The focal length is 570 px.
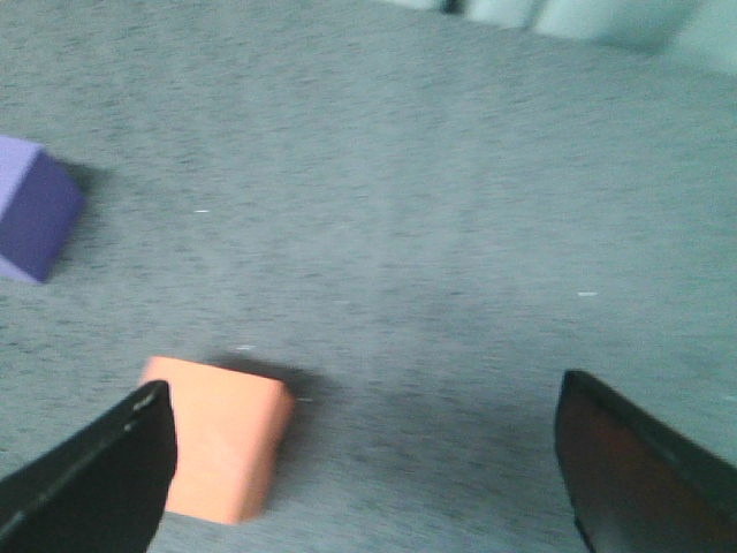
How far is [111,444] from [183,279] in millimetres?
263

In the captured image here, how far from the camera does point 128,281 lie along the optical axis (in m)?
0.34

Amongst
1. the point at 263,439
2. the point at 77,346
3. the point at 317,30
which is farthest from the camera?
the point at 317,30

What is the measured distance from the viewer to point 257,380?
25.7 centimetres

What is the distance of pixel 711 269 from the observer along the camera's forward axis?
1.153 ft

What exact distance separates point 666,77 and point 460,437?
0.969ft

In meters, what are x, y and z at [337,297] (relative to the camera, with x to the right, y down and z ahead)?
(-0.016, 0.021, 0.338)

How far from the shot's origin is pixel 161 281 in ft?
1.11

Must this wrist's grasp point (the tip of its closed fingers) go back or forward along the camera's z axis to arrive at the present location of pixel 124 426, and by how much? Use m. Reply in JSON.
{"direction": "back", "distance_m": 0.026}

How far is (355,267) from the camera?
1.134 feet

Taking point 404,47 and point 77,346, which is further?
point 404,47

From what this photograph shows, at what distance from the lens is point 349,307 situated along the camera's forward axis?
0.34 meters

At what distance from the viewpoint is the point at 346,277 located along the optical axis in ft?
1.13

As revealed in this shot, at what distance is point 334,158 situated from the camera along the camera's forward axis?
37.5 centimetres

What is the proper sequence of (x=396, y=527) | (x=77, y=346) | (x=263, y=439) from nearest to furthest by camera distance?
(x=263, y=439)
(x=396, y=527)
(x=77, y=346)

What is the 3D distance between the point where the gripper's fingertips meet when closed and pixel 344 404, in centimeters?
20.3

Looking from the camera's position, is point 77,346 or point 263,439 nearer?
point 263,439

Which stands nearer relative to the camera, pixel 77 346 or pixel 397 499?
pixel 397 499

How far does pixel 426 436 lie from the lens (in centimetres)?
30.9

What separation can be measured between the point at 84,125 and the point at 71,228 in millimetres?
76

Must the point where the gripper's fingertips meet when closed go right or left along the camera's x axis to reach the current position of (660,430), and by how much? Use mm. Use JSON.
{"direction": "right", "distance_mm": 43}

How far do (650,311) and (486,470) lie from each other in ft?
0.45

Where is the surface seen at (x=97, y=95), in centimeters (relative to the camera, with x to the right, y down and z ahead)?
(-18.1, -11.3, 38.6)

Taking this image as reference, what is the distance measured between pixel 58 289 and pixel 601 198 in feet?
1.11

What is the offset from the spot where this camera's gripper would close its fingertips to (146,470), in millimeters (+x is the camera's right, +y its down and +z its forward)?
(-39, 3, -21)

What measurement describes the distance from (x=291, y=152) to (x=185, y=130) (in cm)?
7.2

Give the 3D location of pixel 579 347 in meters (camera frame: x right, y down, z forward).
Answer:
(0.125, 0.049, 0.330)
